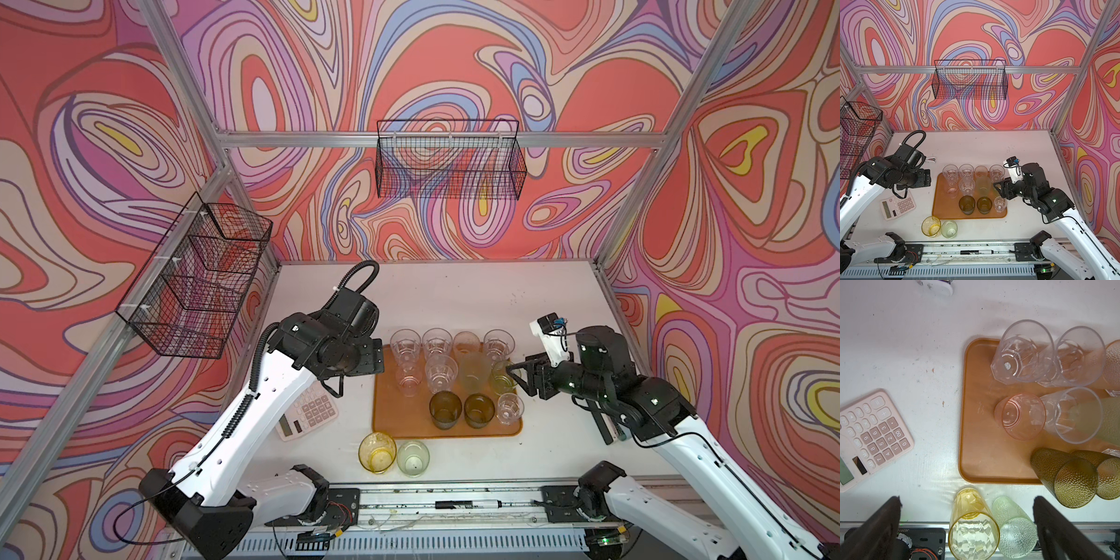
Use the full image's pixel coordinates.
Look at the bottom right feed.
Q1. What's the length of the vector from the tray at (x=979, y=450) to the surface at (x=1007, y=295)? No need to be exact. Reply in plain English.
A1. distance from the tray at (x=979, y=450) to the surface at (x=1007, y=295) is roughly 295 mm

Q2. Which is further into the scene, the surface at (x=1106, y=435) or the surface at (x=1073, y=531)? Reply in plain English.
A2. Of the two, the surface at (x=1106, y=435) and the surface at (x=1073, y=531), the farther is the surface at (x=1106, y=435).

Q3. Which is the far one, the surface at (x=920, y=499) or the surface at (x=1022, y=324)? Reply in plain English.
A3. Of the surface at (x=920, y=499) and the surface at (x=1022, y=324), the one sitting further away is the surface at (x=920, y=499).

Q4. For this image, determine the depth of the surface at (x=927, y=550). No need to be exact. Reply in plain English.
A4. The surface at (x=927, y=550) lies at roughly 320 mm from the camera.

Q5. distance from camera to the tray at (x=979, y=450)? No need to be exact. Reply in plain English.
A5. By my estimate, the tray at (x=979, y=450) is 328 mm from the camera.

